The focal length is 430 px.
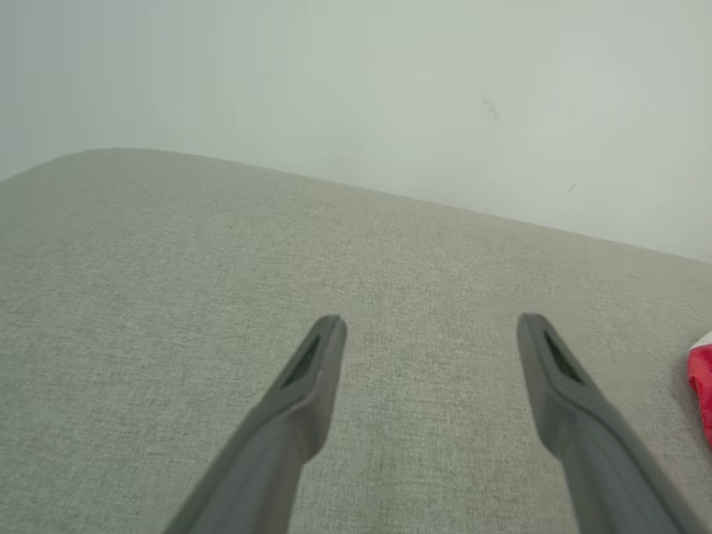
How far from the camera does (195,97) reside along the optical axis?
62.1cm

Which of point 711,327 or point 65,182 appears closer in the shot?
point 711,327

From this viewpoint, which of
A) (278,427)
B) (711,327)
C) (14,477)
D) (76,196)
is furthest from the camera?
(76,196)

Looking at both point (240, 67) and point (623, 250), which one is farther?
point (240, 67)

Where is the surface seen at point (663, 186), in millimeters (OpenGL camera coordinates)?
(484, 128, -613)

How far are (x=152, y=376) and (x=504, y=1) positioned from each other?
55.9 cm

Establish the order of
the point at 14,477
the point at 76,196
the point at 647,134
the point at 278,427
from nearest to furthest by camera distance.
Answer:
1. the point at 278,427
2. the point at 14,477
3. the point at 76,196
4. the point at 647,134

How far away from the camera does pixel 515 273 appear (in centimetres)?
32.0

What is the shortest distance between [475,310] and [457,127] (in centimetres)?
40.4

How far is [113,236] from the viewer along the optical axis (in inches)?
11.86

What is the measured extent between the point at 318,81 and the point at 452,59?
7.09 inches

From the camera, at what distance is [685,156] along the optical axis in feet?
1.919

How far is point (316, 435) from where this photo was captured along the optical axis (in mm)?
83

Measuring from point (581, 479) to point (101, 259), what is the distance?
0.942ft

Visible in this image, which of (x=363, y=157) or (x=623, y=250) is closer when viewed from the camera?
(x=623, y=250)

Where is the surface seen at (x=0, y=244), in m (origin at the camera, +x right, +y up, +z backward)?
(-0.215, 0.014, -0.287)

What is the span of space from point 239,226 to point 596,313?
266mm

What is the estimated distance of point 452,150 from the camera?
618mm

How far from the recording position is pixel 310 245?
31.5 centimetres

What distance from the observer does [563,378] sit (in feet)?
0.247

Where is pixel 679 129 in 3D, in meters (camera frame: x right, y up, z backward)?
(0.476, 0.205, -0.565)

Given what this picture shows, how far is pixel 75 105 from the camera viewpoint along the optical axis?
25.56 inches

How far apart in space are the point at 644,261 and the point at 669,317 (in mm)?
95
